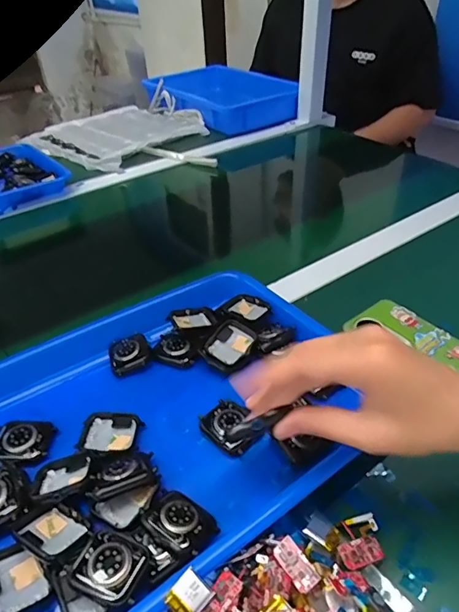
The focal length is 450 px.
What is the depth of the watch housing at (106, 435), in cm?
34.5
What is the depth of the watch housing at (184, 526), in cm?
28.9
